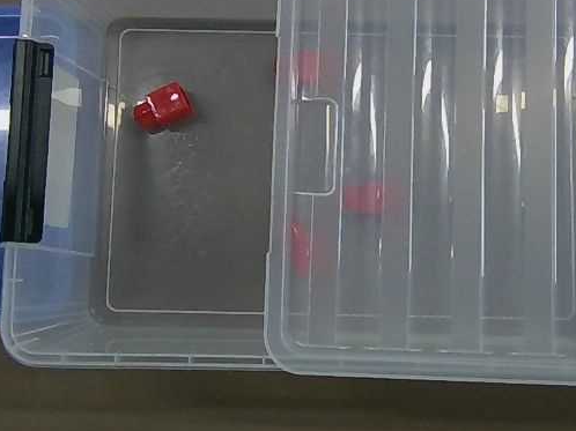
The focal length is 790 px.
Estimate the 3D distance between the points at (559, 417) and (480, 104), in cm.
36.4
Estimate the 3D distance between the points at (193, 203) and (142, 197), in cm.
5.5
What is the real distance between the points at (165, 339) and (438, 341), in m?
0.32
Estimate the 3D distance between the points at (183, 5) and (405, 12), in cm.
29.7
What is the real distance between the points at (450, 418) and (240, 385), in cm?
22.4
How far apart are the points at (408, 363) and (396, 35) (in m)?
0.28
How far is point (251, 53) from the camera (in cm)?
87.6
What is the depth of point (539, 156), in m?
0.68
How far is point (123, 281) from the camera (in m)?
0.85
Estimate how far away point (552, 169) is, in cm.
67.8
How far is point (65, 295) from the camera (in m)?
0.81
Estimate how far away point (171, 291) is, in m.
0.84
